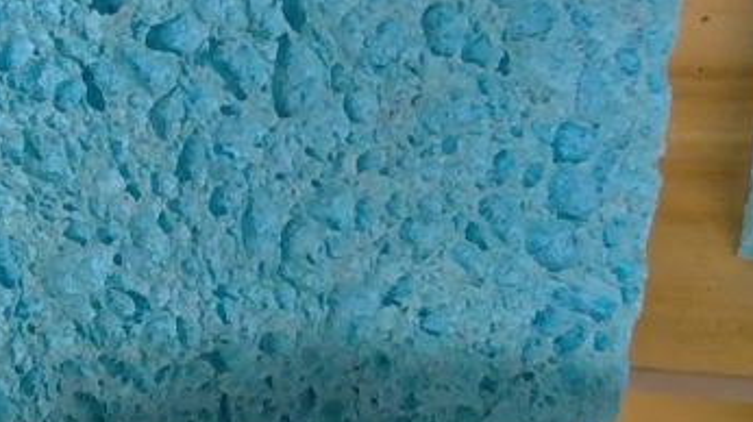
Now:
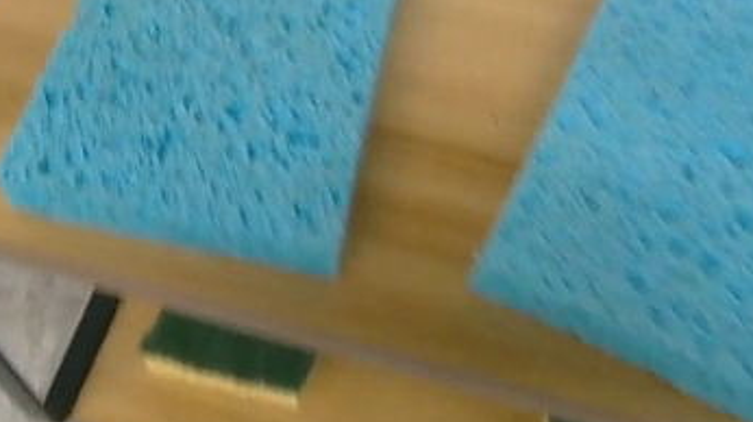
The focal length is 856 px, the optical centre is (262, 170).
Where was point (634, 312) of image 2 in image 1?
out of view
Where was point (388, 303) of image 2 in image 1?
hidden
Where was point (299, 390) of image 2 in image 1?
hidden
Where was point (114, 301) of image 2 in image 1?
hidden
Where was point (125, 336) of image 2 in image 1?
hidden
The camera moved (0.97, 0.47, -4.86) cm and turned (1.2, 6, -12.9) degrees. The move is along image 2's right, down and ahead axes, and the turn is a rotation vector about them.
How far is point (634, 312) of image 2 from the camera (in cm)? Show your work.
Same point in image 1: out of view, so can't triangulate
Depth by eye: about 16.3 cm
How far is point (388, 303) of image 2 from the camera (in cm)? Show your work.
Same point in image 1: hidden, so can't triangulate
Depth by eye: about 18.0 cm
